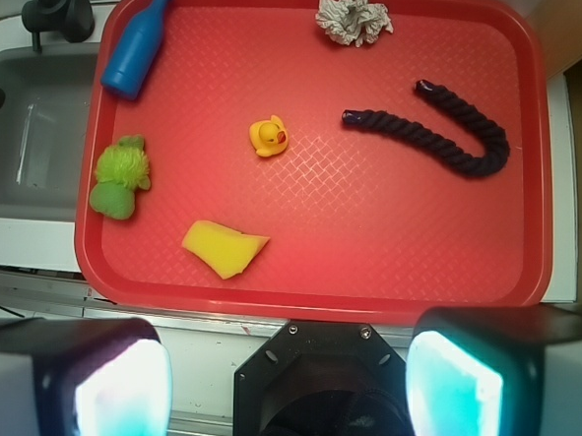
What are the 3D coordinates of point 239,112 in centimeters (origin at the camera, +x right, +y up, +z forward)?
(-4.7, 9.7, 29.6)

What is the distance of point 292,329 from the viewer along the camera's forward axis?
0.270 m

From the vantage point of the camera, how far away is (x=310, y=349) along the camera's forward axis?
0.867 ft

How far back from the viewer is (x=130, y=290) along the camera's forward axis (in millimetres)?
272

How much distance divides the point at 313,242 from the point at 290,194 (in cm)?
4.7

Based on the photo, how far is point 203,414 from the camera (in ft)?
0.907

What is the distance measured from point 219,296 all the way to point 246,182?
0.102 metres

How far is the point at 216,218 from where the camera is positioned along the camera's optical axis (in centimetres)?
28.7

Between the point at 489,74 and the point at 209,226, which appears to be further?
the point at 489,74

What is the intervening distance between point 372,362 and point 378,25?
11.44 inches

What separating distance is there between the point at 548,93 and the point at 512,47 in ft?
0.185

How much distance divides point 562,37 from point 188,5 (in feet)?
1.142

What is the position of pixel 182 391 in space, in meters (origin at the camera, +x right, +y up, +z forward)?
(-0.096, -0.154, 0.278)

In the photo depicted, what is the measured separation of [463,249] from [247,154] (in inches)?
8.18

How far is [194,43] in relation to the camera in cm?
30.3

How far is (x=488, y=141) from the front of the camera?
28.5cm

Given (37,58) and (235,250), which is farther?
(37,58)

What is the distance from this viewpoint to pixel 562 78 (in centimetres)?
30.4

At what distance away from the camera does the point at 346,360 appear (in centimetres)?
24.9

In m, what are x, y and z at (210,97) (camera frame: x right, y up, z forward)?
(-0.075, 0.112, 0.298)

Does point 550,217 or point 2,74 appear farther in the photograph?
point 2,74
